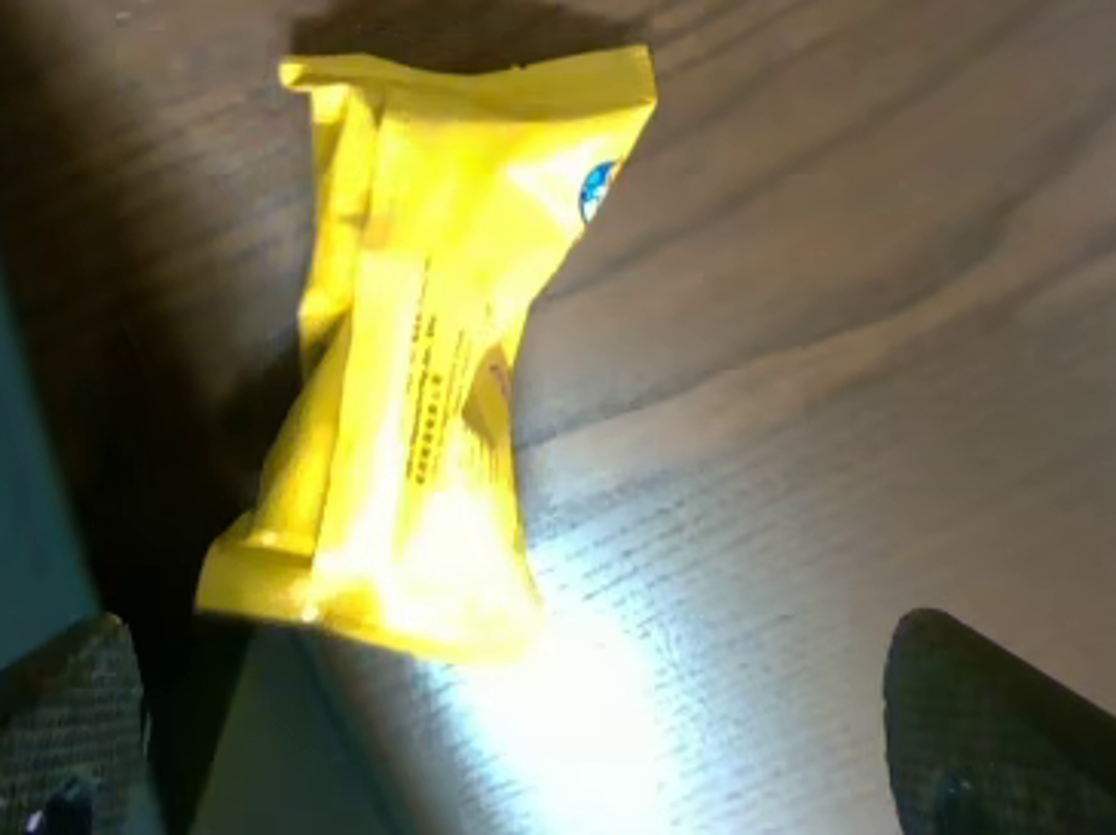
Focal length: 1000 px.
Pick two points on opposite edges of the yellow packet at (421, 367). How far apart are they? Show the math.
Real size ≈ 10.1 cm
Opposite edges: (377, 643), (469, 79)
Size in the image = √((469 − 377)² + (643 − 79)²) = 571 px
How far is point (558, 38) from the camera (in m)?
0.184
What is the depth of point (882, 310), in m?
0.204
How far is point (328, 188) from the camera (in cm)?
17.4
